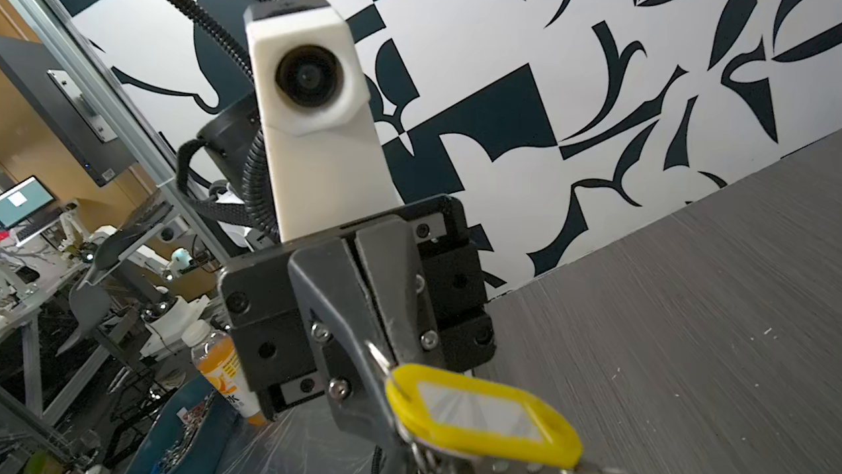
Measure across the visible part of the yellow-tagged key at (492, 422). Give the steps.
Physical size ~ 4.6 cm
Edge pixels: (387, 396), (581, 445)
Size in the image = sqrt((581 - 387)**2 + (445 - 396)**2) = 200 px
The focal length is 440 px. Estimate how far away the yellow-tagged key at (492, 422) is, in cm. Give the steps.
Distance from the camera = focal length * physical size / size in the image = 440 * 4.6 / 200 = 10.1 cm
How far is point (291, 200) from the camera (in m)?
0.171
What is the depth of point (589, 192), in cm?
75.4
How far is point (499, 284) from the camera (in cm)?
81.5
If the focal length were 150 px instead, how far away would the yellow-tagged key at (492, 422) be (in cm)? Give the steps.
Distance from the camera = focal length * physical size / size in the image = 150 * 4.6 / 200 = 3.5 cm
